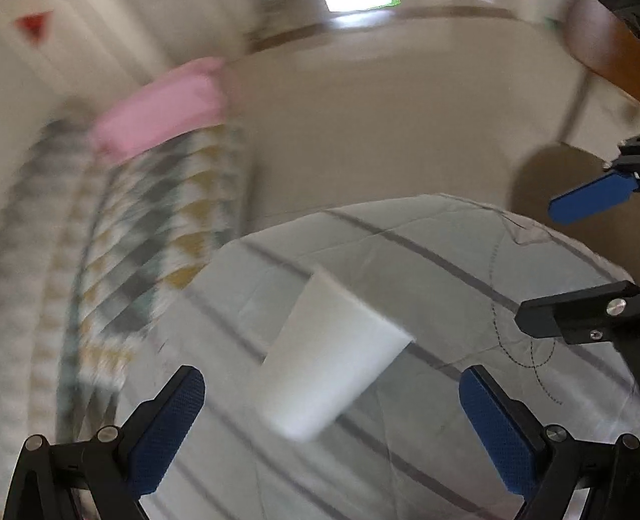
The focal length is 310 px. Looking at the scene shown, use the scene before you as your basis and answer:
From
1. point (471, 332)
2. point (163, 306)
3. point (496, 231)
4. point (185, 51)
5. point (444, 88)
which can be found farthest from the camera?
point (185, 51)

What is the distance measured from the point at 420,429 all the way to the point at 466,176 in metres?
1.08

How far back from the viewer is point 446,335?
0.20m

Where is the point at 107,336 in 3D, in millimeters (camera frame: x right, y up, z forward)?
(-644, -218, 750)

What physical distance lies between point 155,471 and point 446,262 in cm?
21.6

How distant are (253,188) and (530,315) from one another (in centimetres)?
127.2

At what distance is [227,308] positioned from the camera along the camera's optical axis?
255 mm

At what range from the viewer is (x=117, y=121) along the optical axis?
3.105 feet

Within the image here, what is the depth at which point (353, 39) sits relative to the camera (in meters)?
1.68

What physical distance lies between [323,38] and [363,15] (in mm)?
479

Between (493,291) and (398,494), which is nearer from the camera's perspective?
(398,494)

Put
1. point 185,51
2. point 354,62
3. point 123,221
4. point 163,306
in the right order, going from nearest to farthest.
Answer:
1. point 163,306
2. point 123,221
3. point 354,62
4. point 185,51

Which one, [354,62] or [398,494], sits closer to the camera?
[398,494]

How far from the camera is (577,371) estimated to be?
0.15 m

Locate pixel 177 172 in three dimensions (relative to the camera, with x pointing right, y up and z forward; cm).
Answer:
(-46.2, 29.0, 89.9)

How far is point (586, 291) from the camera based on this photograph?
0.261 ft

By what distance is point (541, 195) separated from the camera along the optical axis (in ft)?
1.48

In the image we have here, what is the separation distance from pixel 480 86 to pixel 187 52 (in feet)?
6.56

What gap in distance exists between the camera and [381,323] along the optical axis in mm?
148

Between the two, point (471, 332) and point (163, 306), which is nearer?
point (471, 332)

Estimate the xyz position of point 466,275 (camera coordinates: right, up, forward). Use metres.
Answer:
(0.107, -0.010, 0.207)

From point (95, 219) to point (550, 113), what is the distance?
6.766ft

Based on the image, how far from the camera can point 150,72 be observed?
1800mm
